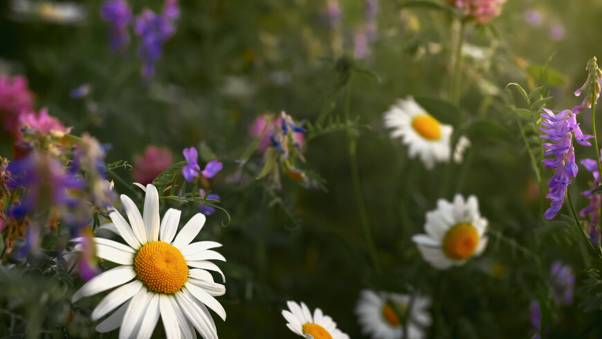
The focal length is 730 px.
From the camera, how far is the purple vetch flower at [561, 154]?
=> approx. 21.5 centimeters
distance from camera to the yellow pollen disc at [160, 267]?
=> approx. 21.0 centimeters
Guess how far the white daisy flower at [156, 278] is from the lens.
=> approx. 20.8 centimeters
What distance is the white petal at [105, 282] from the camera at?
=> approx. 19.6 centimeters
Straight-line distance, the white petal at [105, 282] to the white daisy flower at [156, 278]?
=> approx. 1.6 centimeters
